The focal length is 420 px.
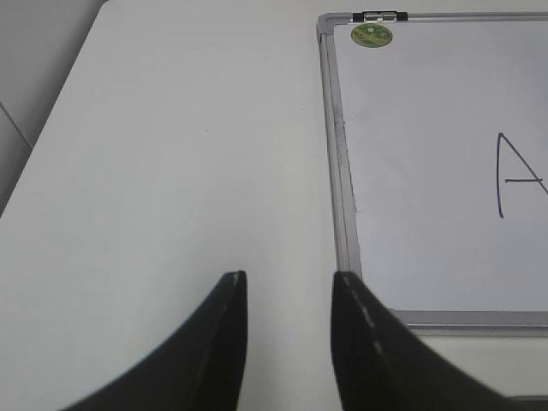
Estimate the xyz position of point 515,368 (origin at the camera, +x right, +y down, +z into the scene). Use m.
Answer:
(0.183, 0.135, 0.323)

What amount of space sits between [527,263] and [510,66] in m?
0.29

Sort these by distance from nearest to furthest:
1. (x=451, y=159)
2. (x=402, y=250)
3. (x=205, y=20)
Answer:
(x=402, y=250), (x=451, y=159), (x=205, y=20)

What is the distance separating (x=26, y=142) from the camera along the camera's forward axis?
51.8 centimetres

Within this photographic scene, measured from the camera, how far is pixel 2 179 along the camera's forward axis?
1.569 ft

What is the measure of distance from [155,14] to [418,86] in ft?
1.35

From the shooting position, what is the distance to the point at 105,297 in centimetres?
37.0

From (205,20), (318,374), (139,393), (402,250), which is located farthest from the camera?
(205,20)

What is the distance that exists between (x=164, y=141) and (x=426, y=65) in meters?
0.35

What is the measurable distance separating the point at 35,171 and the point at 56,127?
0.229 ft

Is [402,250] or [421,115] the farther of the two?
[421,115]

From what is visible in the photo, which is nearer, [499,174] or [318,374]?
[318,374]

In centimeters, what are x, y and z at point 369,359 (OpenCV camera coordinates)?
(1.7, 3.1, 7.7)

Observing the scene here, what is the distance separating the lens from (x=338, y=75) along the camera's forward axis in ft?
1.78

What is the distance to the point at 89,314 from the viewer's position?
14.20 inches

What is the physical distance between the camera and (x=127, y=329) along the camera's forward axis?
0.35m

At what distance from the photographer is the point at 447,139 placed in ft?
1.54

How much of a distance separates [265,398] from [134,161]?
283mm

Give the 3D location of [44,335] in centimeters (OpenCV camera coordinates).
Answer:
(-19.0, 11.9, 35.1)

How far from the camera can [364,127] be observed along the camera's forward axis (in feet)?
1.59

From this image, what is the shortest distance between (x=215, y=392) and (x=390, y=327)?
0.04 m

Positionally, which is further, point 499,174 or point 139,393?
point 499,174

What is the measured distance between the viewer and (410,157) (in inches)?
17.87
